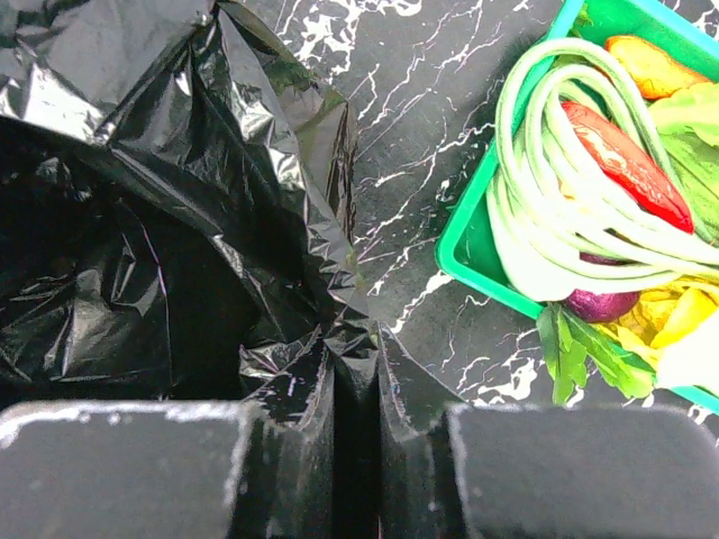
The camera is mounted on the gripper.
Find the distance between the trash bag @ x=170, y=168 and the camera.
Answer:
Approx. 9.5 cm
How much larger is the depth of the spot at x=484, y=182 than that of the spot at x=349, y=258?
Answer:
Approx. 22.5 cm
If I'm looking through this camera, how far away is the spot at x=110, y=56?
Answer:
Approx. 7.8 cm
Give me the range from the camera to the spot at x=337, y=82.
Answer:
Approx. 36.4 cm
